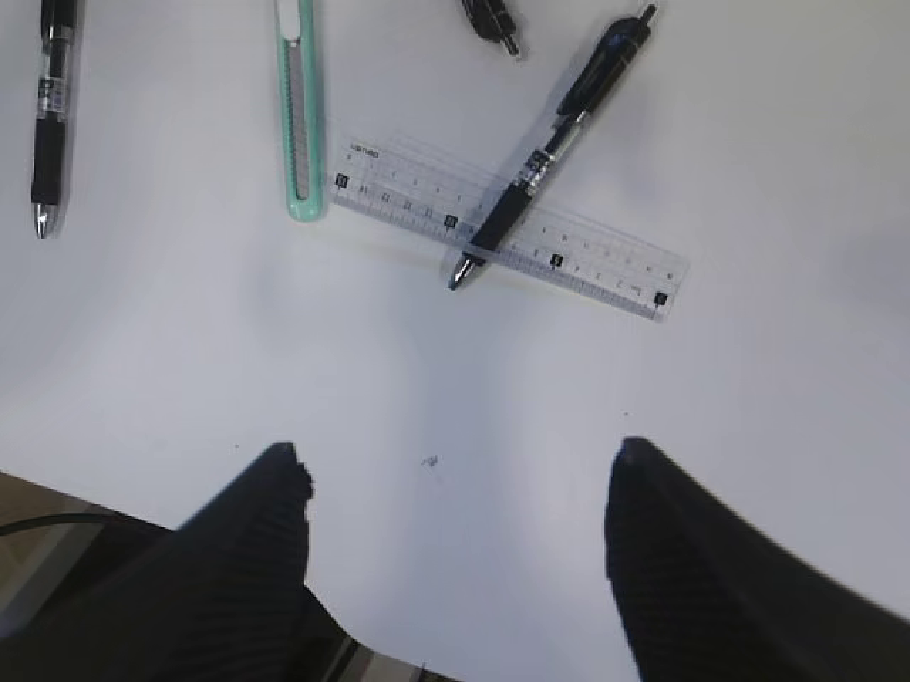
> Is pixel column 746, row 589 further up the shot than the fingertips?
no
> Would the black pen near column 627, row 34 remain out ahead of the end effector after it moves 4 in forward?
yes
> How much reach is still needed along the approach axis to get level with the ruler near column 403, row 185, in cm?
19.8
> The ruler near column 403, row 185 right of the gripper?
no
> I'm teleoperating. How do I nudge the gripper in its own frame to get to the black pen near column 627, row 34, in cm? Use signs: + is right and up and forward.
[+7.8, +5.8, +21.5]
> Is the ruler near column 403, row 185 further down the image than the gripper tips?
no
